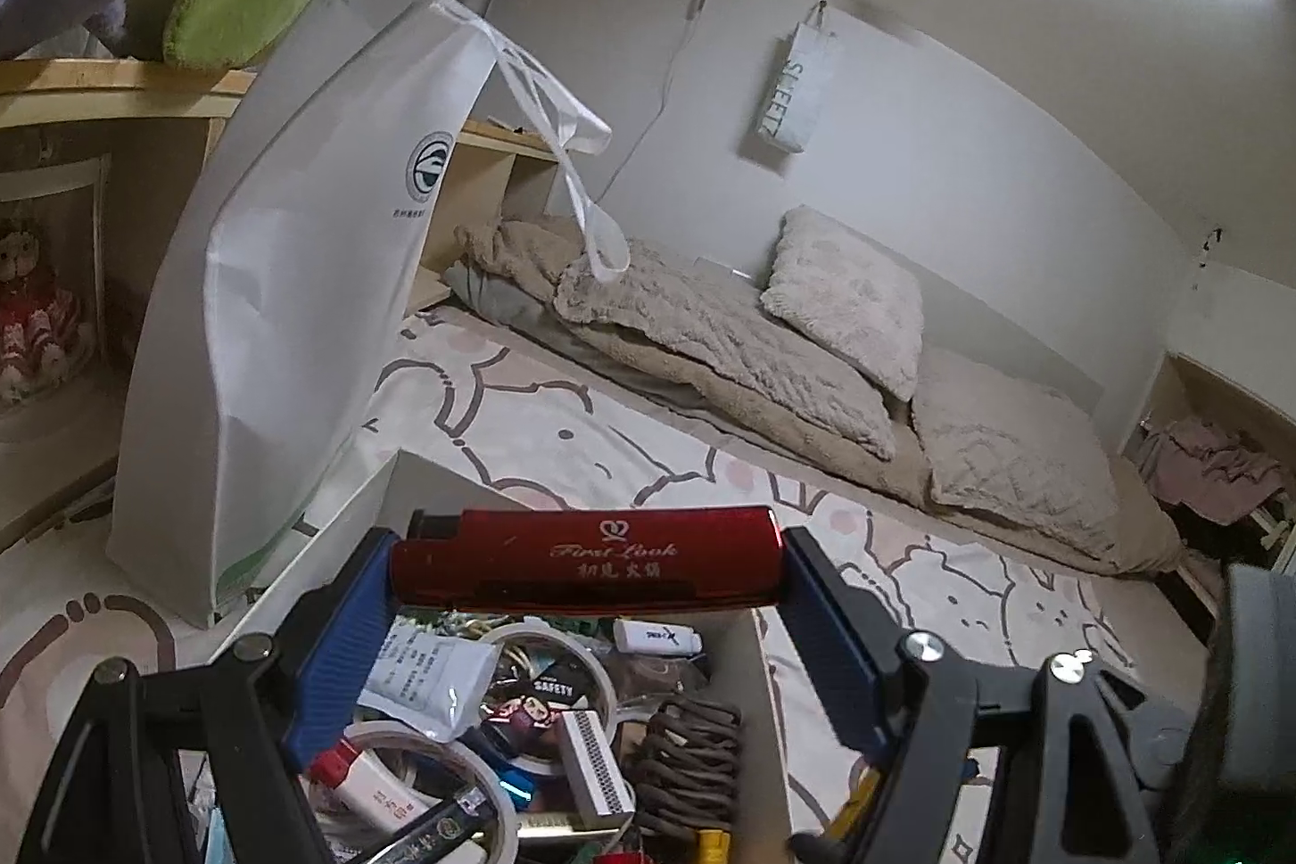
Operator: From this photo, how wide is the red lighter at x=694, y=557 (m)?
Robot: around 0.021 m
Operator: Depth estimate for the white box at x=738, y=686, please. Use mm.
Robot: around 297 mm
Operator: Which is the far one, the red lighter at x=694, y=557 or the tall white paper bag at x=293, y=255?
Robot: the tall white paper bag
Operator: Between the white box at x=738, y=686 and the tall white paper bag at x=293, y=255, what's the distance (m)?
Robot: around 0.347 m
